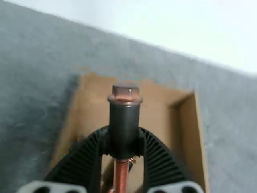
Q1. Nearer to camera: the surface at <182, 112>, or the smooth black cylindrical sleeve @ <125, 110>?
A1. the smooth black cylindrical sleeve @ <125, 110>

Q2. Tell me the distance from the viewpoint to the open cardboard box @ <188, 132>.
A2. 23.6 cm

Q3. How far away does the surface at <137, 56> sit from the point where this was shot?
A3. 32.9 cm

